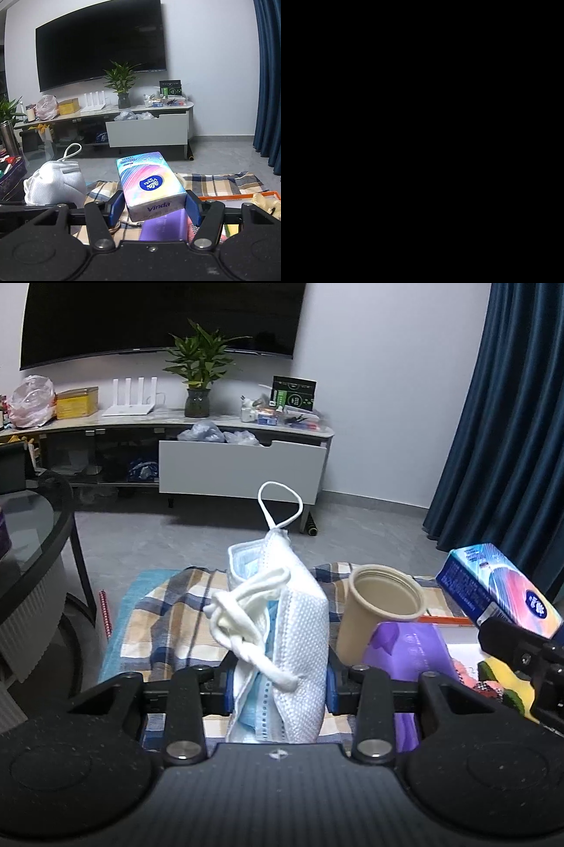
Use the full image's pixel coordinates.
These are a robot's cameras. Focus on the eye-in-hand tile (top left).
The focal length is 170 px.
1. Check which of the colourful Vinda tissue pack at x=149, y=185 and the TV cabinet at x=147, y=128 is farther from the camera. Reply in plain English.
The TV cabinet is further.
2. Along the viewing direction, how far away is the surface at x=259, y=27? Report lengths in m. Reply in plain English.
About 0.99 metres.
3. depth of the surface at x=162, y=131
Report lengths in m. Reply in plain English.
About 1.26 metres.
4. the camera and the surface at x=135, y=216 less than 0.07 metres apart?
No.
5. distance from the surface at x=230, y=123 to the purple wipes pack at x=163, y=226? Report lengths in m. Reply in plain English.
About 1.70 metres.
